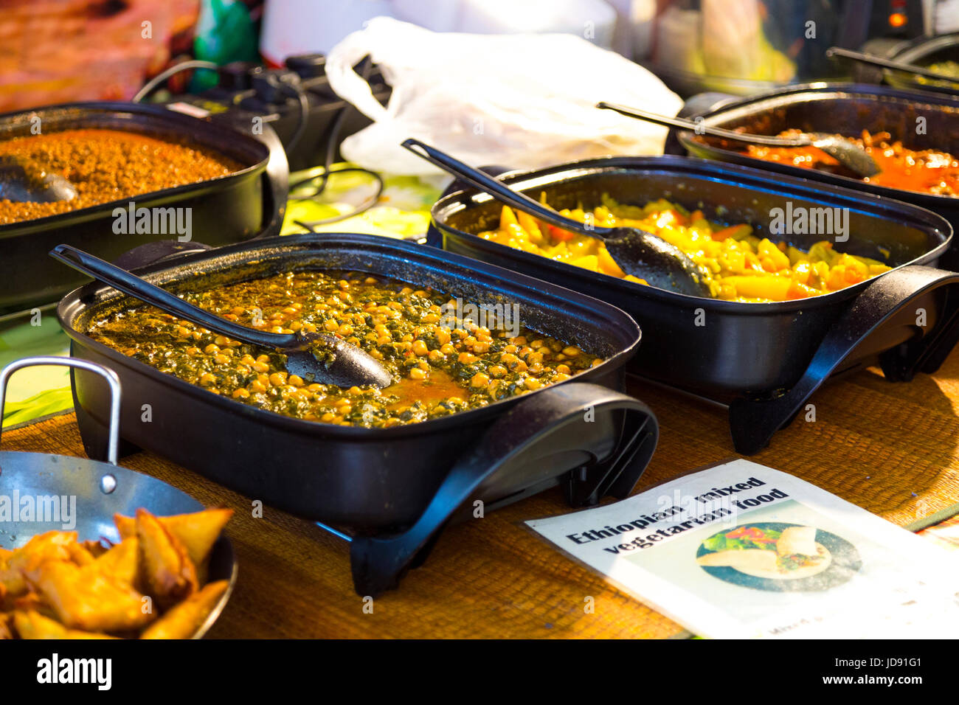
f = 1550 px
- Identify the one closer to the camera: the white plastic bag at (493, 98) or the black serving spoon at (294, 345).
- The black serving spoon
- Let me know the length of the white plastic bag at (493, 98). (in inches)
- Around 14.5 in
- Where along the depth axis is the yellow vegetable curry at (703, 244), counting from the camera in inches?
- Around 48.0 in
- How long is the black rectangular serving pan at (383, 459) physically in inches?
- Around 13.5 in
